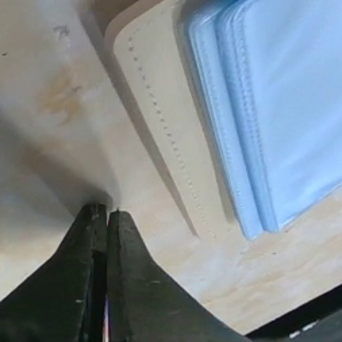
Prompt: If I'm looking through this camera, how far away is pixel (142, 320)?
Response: 0.079 meters from the camera.

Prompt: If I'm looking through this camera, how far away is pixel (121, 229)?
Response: 0.125 meters from the camera.

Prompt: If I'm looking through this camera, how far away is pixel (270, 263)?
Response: 0.233 meters from the camera.

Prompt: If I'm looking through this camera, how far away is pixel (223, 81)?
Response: 0.119 meters from the camera.

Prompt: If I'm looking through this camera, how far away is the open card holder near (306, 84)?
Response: 0.133 meters from the camera.

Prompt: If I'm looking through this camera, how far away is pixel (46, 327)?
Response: 0.075 meters from the camera.

